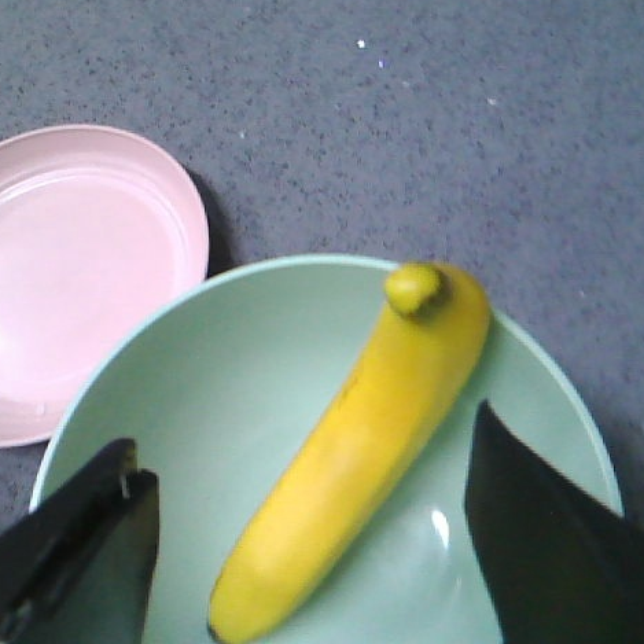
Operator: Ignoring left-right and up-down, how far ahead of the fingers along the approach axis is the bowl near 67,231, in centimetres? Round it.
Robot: 29 centimetres.
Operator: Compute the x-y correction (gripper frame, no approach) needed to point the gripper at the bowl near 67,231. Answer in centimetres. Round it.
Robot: Left: 14 centimetres, down: 3 centimetres.
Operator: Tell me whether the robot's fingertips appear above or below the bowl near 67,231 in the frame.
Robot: Below.
